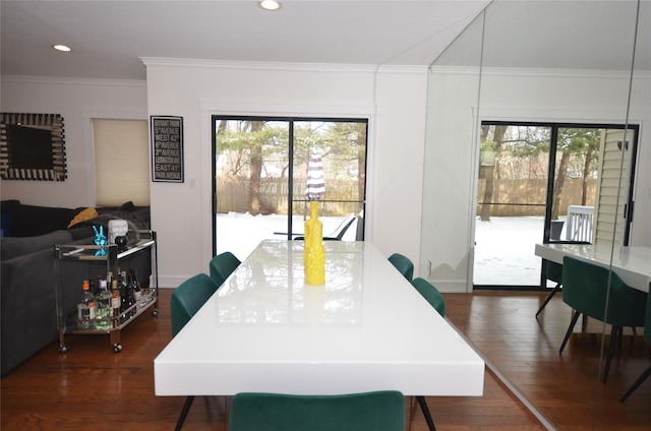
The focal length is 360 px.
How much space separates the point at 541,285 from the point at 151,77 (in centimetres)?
414

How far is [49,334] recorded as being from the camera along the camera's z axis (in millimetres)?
2564

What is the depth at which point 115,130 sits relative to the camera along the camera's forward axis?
5.03 meters

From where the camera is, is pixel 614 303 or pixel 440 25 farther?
pixel 440 25

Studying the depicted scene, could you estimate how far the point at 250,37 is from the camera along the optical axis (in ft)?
10.9

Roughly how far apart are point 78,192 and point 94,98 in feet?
4.28

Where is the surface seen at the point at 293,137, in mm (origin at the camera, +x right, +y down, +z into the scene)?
(-370, -900, 4203)

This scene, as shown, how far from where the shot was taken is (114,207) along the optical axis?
16.4 ft

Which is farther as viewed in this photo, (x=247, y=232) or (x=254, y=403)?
(x=247, y=232)

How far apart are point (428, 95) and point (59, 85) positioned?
4.77 m

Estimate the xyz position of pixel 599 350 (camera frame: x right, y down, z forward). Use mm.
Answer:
(1180, 580, 1564)

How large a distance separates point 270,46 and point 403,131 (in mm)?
1712

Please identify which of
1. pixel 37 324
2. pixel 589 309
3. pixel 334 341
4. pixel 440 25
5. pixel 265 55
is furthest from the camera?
pixel 265 55

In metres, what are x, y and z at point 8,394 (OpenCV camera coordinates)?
(-1.82, 1.03, 2.08)

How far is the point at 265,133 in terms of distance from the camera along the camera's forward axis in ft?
13.8

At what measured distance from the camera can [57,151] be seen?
16.3ft

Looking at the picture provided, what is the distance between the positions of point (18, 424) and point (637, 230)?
2.95m

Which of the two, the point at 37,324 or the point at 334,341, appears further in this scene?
the point at 37,324

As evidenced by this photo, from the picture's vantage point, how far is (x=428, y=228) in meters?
4.04

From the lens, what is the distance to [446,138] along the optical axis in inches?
141

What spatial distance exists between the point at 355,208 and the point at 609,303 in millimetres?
2973

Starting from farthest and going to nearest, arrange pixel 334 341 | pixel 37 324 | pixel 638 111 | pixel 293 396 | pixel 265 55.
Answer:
1. pixel 265 55
2. pixel 37 324
3. pixel 638 111
4. pixel 334 341
5. pixel 293 396

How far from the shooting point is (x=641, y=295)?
1.36 metres
